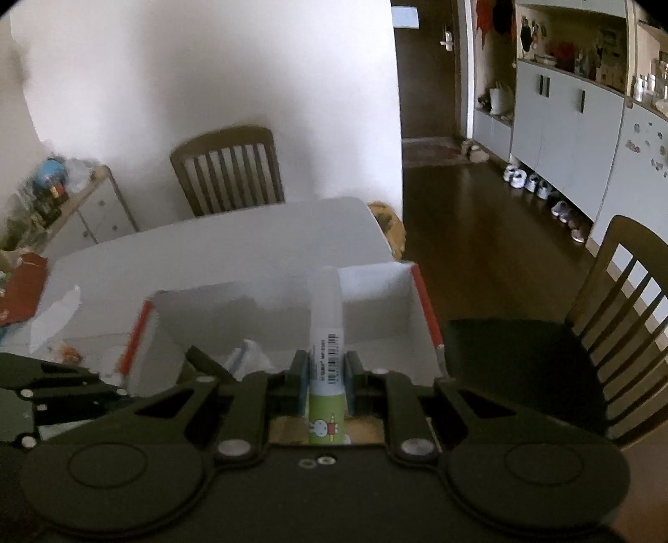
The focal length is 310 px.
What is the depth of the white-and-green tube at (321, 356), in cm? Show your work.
Physical size ≈ 1.5 cm
Endpoints: (309, 356), (344, 356)
Size in the image = 344 − 309 = 35 px
Distance from the camera = focal length × physical size ÷ size in the image = 310 × 1.5 ÷ 35 = 13.3 cm
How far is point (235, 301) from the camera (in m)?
0.30
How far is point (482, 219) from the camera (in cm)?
174.8
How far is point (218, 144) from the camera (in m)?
1.07
